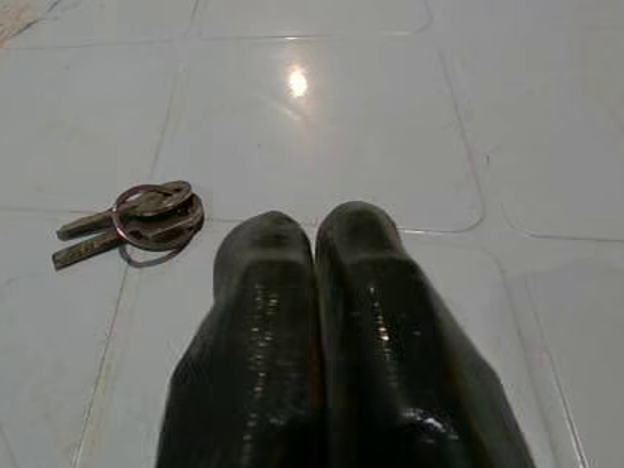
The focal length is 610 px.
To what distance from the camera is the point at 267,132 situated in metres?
0.225

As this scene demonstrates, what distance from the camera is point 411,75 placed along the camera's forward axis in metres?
0.241

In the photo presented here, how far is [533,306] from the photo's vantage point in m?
0.159

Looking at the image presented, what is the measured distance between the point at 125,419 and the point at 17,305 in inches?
2.29

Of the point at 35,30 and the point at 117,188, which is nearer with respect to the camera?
the point at 117,188

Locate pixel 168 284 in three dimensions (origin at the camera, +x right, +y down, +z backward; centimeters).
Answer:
(-4.2, 1.5, -17.8)

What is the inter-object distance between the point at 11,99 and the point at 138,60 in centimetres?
6.1

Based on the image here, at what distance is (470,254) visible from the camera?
17.4cm

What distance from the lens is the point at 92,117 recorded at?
0.247 meters

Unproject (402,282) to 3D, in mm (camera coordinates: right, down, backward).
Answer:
(11, 6, -75)

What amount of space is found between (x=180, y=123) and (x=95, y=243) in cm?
6.8

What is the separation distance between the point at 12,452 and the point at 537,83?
20.6 centimetres

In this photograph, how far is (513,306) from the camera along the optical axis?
0.160 meters

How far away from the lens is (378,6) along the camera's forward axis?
0.936ft

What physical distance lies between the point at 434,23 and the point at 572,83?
0.230 ft

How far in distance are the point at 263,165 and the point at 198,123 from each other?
0.131 feet

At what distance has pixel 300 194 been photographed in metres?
0.200

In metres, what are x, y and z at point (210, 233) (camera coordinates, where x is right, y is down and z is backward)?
(-0.032, 0.000, -0.192)

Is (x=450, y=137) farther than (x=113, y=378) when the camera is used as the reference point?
Yes

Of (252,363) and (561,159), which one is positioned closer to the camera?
(252,363)

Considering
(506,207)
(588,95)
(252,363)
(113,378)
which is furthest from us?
(588,95)

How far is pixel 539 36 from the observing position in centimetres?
25.0

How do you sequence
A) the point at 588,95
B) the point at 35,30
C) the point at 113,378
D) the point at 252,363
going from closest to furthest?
the point at 252,363
the point at 113,378
the point at 588,95
the point at 35,30
